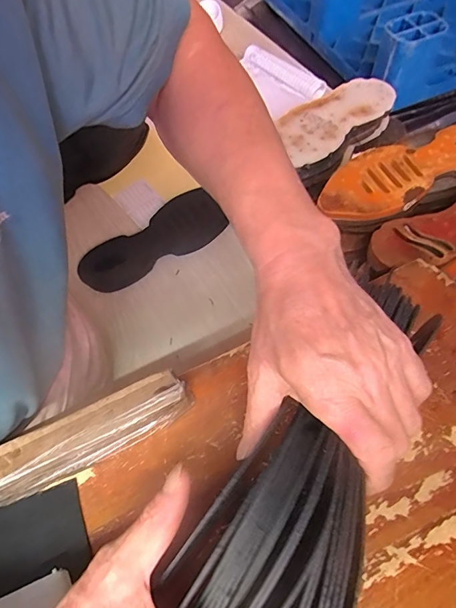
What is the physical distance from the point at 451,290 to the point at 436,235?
0.143 m

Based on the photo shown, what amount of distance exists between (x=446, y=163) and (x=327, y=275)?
0.431m

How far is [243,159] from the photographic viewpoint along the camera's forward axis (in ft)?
0.954

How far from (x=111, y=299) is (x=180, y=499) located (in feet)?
1.550

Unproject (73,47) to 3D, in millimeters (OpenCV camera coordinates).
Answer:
(-93, -151, 261)

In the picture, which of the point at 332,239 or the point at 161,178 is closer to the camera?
the point at 332,239

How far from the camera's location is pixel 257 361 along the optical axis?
0.266 metres

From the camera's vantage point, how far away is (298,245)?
25.9cm

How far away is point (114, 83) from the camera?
29.2 centimetres

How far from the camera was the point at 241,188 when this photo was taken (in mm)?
283

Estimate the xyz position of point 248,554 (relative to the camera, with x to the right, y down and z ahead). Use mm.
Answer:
(10, 127, 195)

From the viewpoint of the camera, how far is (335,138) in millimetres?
652

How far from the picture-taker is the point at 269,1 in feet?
3.940

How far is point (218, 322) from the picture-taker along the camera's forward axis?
61.5 cm

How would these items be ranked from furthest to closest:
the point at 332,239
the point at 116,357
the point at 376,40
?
the point at 376,40 → the point at 116,357 → the point at 332,239

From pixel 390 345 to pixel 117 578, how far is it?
19.6cm

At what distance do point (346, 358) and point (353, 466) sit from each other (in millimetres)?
62

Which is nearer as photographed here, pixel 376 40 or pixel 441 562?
pixel 441 562

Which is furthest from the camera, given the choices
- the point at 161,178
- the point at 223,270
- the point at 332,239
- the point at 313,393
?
the point at 161,178

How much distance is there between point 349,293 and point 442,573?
0.206m

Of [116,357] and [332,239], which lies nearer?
[332,239]

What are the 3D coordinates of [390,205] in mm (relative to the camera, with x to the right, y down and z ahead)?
(203, -119, 532)

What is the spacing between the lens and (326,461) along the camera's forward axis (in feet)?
0.719
